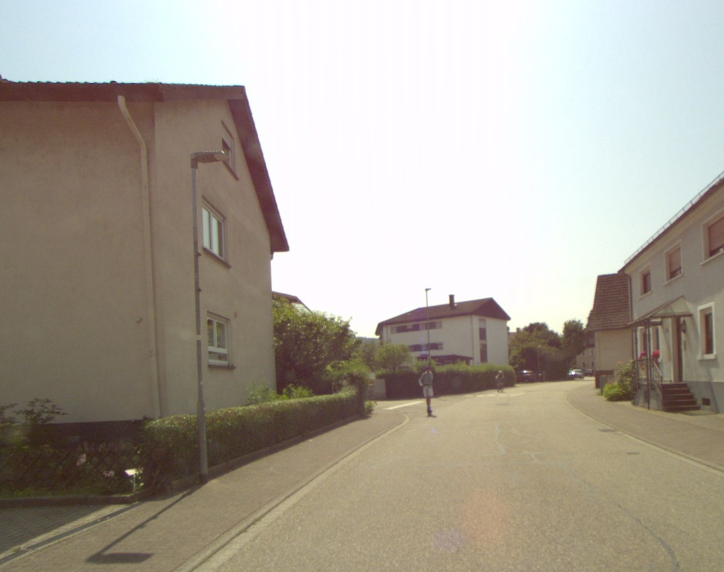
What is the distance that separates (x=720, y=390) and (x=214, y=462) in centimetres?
1300

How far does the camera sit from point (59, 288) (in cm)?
1022

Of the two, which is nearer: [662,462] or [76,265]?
[662,462]

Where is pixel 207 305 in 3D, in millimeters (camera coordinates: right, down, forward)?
(-3546, 578, 12495)

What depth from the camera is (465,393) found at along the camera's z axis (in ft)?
114

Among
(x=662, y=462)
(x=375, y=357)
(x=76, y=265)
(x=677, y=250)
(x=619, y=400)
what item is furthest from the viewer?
(x=375, y=357)

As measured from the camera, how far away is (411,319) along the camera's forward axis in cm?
6833

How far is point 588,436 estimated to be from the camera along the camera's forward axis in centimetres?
1105

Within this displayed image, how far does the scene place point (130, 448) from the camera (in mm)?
9573

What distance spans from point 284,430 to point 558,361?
237 ft

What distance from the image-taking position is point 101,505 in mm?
6398

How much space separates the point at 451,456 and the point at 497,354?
196 ft

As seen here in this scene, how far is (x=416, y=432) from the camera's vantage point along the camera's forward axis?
45.0 ft

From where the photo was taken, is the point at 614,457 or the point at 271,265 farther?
the point at 271,265

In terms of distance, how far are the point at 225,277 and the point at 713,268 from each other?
13.5 metres

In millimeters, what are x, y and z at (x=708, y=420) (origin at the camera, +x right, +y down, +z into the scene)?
(9366, 3516, 11843)

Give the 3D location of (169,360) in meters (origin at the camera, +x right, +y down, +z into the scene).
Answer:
(-3.65, 1.51, 10.10)

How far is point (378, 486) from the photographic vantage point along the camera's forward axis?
7.18m

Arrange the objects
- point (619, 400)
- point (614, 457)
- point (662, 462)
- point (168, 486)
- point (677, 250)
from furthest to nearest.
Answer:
point (619, 400) → point (677, 250) → point (614, 457) → point (662, 462) → point (168, 486)

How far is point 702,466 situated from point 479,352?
56.4 m

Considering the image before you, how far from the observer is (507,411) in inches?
750

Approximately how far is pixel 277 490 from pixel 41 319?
19.5 feet
